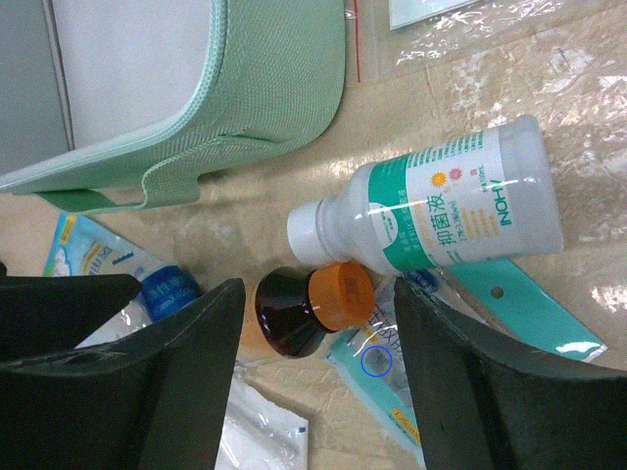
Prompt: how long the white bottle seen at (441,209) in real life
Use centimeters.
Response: ~9.9 cm

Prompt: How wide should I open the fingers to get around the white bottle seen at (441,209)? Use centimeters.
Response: ~4.0 cm

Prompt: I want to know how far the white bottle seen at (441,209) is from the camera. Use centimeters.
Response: ~12.1 cm

